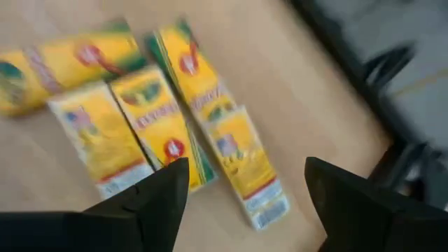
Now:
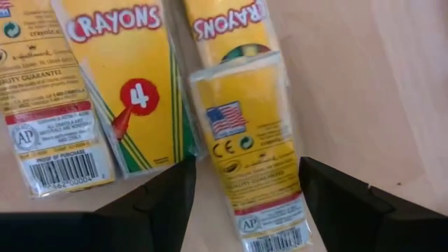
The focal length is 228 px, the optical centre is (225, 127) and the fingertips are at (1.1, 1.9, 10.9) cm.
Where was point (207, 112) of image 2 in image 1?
[217, 145]
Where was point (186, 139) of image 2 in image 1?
[206, 170]
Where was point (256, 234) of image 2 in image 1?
[258, 210]
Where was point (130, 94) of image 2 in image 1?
[169, 148]
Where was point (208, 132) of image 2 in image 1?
[220, 156]
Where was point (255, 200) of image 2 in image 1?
[253, 187]
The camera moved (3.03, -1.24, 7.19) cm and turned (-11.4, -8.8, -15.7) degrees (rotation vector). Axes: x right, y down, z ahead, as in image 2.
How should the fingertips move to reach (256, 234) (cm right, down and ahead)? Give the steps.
Match in image 1: (258, 210)
Lens distortion: small
Without the rotation = (258, 210) rotated by (11.4, 8.8, 15.7) degrees = (274, 174)
Disparity in y = 174 - 234 = -60 px
Pixels from centre = 174 - 127 = 47 px
Depth = (focal length * move down - pixels from centre * move ahead) / disparity = (228 * (-1.24) - 47 * 7.19) / (-60) = (-282.72 - 337.93) / (-60) = -620.65 / (-60) = 10.3 cm
Right of the camera = (x - centre x) * depth / focal length = (256 - 225) * 10.3 / 228 = 1.4 cm
Down from the camera = (y - centre y) * depth / focal length = (234 - 127) * 10.3 / 228 = 4.8 cm
From the fingertips = (right, down, depth) - fingertips = (1.4, 4.8, 10.3) - (1.1, 1.9, 10.9) = (0.3, 2.9, -0.6) cm
Is that point where the fingertips would close? no
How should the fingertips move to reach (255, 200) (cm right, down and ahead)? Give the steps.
Match in image 1: (253, 187)
Lens distortion: small
Without the rotation = (253, 187) rotated by (11.4, 8.8, 15.7) degrees = (276, 152)
Disparity in y = 152 - 200 = -48 px
Pixels from centre = 152 - 127 = 25 px
Depth = (focal length * move down - pixels from centre * move ahead) / disparity = (228 * (-1.24) - 25 * 7.19) / (-48) = (-282.72 - 179.75) / (-48) = -462.47 / (-48) = 9.6 cm
Right of the camera = (x - centre x) * depth / focal length = (255 - 225) * 9.6 / 228 = 1.3 cm
Down from the camera = (y - centre y) * depth / focal length = (200 - 127) * 9.6 / 228 = 3.1 cm
From the fingertips = (right, down, depth) - fingertips = (1.3, 3.1, 9.6) - (1.1, 1.9, 10.9) = (0.2, 1.2, -1.3) cm
Is that point where the fingertips would close? yes
